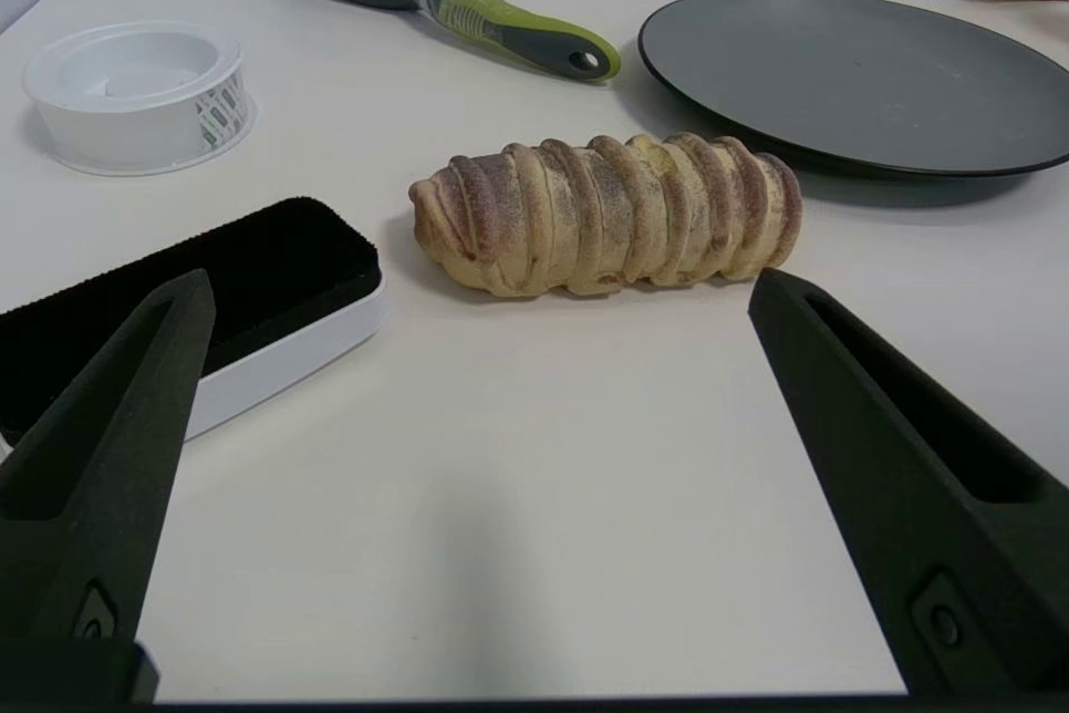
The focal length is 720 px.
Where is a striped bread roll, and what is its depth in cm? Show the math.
Location: (671, 213)
Opposite edges: (415, 227), (800, 202)
Apparent size = √((800 − 415)² + (227 − 202)²) = 386 px
True size ≈ 14.2 cm
Depth = focal length × true size / apparent size = 720 × 14.2 / 386 = 26.5 cm
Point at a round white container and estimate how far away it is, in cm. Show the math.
Location: (154, 122)
Opposite edges: (44, 120), (240, 73)
Apparent size = √((240 − 44)² + (120 − 73)²) = 202 px
True size ≈ 9.0 cm
Depth = focal length × true size / apparent size = 720 × 9.0 / 202 = 32.1 cm
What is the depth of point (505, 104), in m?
0.39
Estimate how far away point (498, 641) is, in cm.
17.6
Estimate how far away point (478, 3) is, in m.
0.42
